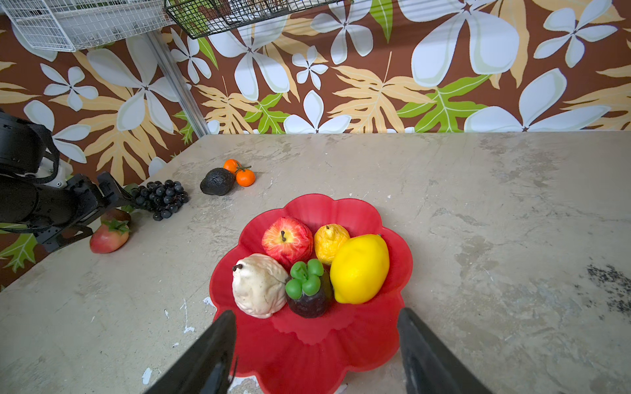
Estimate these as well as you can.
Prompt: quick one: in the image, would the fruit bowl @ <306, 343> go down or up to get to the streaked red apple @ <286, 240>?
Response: Up.

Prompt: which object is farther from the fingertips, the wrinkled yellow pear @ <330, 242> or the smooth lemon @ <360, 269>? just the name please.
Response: The wrinkled yellow pear.

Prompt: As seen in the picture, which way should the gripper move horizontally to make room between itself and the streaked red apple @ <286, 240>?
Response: Right.

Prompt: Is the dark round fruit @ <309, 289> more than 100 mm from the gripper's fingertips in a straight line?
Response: Yes.

